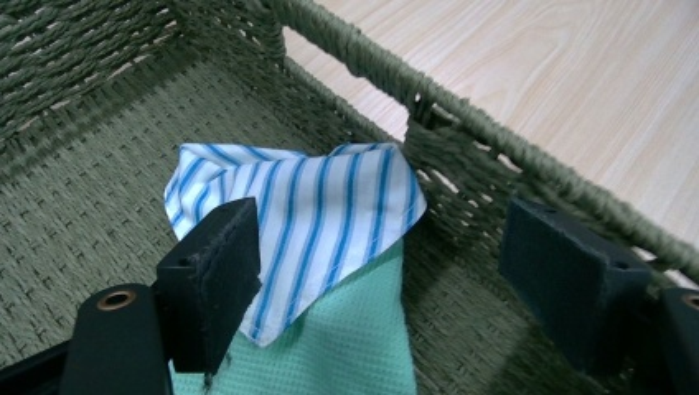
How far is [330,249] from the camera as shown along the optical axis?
0.540ft

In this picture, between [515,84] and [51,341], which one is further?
[515,84]

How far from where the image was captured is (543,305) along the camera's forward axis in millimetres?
83

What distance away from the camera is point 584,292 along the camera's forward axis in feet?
0.231

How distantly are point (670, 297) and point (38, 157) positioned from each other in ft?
1.083

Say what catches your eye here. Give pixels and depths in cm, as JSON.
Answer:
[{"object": "blue-and-white striped cloth", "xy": [322, 214], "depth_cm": 17.1}, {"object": "mint-green cloth", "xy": [347, 346], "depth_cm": 15.1}]

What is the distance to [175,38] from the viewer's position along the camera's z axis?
0.289m

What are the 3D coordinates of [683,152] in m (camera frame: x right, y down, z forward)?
(0.230, -0.032, 0.245)

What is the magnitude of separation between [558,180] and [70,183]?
28.3 cm

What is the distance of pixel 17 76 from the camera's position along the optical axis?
233 millimetres

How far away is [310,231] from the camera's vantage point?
0.562 ft

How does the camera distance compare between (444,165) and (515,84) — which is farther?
(515,84)

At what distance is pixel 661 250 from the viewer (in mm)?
98

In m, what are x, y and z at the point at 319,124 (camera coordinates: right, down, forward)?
(-0.018, -0.044, 0.213)

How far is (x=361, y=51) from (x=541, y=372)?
183 mm

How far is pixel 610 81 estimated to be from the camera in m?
0.273

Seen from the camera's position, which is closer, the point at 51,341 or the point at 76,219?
the point at 51,341

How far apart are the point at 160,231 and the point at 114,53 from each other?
147 mm
